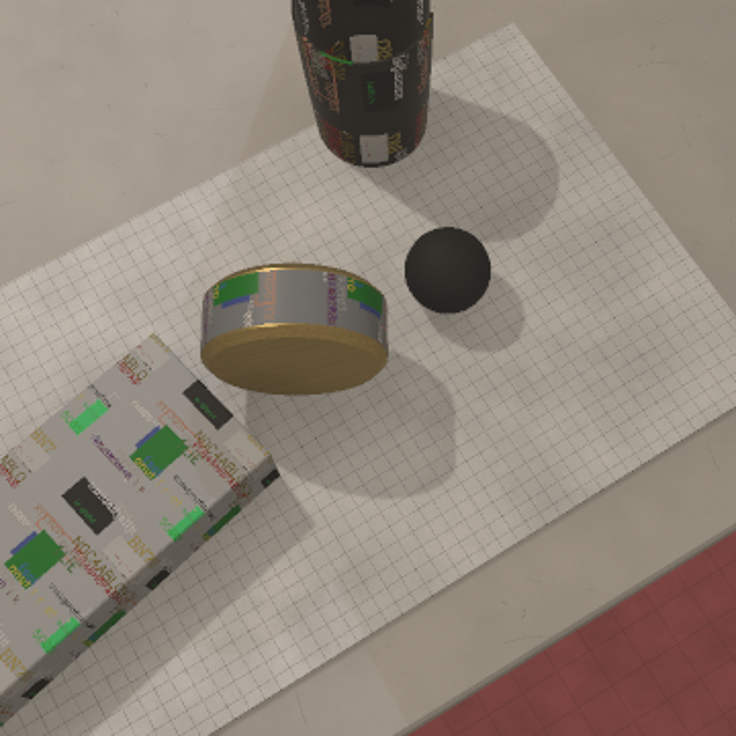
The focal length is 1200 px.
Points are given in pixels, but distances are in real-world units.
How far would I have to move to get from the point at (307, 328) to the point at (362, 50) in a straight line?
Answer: Around 0.19 meters
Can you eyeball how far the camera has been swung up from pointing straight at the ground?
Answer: Around 20°
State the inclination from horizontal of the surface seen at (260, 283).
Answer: Around 15°
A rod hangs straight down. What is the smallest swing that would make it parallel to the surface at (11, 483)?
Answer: Around 90°
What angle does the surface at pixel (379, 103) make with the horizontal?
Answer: Around 88°
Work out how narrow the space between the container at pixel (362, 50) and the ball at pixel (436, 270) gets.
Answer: Around 0.05 meters
